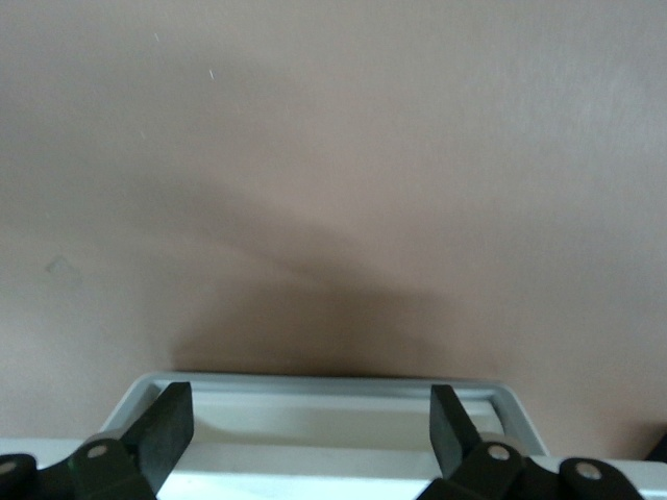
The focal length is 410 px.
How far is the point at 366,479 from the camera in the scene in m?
0.18

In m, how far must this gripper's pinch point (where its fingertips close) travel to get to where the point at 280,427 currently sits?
0.16

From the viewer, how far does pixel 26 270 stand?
29.6 cm

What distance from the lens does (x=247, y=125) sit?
9.66 inches

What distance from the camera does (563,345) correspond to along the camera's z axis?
29.0 centimetres

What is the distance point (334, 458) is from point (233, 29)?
234 mm

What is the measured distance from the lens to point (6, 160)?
0.27m

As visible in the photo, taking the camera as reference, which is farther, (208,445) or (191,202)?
(191,202)

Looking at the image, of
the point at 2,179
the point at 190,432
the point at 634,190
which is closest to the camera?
the point at 190,432

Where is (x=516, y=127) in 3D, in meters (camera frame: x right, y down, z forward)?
(0.105, -0.074, 0.235)

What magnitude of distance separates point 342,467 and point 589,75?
0.805 ft

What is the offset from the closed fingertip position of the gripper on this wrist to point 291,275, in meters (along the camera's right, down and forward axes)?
(-0.021, -0.047, 0.119)

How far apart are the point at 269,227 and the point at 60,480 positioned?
7.34 inches

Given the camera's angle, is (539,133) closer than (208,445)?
No

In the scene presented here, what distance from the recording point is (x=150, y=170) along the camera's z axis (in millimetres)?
260

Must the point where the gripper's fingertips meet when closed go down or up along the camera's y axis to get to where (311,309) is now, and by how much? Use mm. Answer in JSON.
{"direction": "up", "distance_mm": 22}

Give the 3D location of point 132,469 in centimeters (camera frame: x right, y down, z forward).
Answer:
(-4.8, 5.1, 9.5)

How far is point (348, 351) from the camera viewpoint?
0.998 ft

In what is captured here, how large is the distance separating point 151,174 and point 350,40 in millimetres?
150

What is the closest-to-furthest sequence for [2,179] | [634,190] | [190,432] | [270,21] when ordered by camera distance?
1. [190,432]
2. [270,21]
3. [634,190]
4. [2,179]

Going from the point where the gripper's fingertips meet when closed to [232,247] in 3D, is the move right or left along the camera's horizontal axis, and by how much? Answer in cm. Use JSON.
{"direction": "left", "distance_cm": 6.1}

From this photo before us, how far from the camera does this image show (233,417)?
303mm

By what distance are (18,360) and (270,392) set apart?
0.22 m

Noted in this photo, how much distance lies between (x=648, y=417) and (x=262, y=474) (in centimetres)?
30.2

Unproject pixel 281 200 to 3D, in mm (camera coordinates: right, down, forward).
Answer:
(-36, -35, 262)

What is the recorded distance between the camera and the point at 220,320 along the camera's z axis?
30.1 centimetres
